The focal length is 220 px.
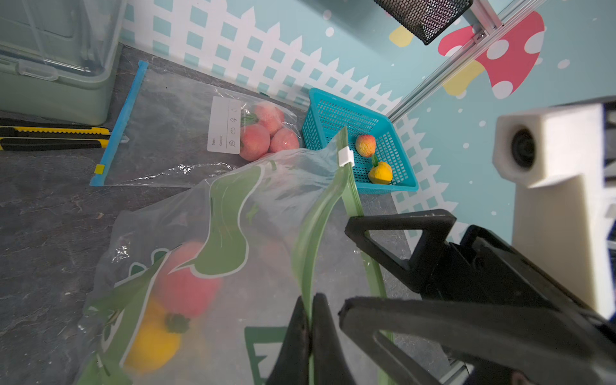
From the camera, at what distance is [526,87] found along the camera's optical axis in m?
0.542

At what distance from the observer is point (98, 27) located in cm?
25.7

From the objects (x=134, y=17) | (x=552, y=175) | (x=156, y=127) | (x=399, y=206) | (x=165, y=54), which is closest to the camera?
(x=552, y=175)

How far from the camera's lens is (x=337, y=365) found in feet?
0.199

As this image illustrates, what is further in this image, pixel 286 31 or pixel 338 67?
pixel 338 67

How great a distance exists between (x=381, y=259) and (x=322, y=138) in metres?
0.351

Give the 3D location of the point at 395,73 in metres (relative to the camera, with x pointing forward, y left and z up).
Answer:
(0.682, -0.270, 0.333)

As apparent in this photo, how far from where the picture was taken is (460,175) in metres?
0.642

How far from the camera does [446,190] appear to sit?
0.669 m

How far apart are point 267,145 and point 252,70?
24.0cm

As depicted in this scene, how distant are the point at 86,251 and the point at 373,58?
2.344 feet

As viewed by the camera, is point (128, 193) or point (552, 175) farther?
point (128, 193)

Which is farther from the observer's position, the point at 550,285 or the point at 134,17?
the point at 134,17

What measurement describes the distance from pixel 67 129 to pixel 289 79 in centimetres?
47.1

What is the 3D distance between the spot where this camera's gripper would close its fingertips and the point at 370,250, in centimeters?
8.6

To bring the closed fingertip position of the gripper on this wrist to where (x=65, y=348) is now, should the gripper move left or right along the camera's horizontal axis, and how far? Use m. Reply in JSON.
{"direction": "left", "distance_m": 0.266}

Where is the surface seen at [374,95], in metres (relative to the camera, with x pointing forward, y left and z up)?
(0.742, -0.219, 0.293)

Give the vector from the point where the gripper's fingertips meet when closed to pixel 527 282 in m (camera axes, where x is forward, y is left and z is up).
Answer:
(0.002, -0.098, 0.010)

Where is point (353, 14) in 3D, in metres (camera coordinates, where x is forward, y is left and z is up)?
(0.505, -0.101, 0.377)

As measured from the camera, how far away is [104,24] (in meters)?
0.270

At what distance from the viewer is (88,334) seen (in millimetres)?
245

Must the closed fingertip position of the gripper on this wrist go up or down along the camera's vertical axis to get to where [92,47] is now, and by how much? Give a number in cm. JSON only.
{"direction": "up", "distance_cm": 20.3}

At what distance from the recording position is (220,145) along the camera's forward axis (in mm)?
372

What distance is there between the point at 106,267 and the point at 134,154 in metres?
0.165

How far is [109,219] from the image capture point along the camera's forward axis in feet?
0.979

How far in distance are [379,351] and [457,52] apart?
831mm

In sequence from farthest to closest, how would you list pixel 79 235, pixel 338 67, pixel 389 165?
pixel 389 165 > pixel 338 67 > pixel 79 235
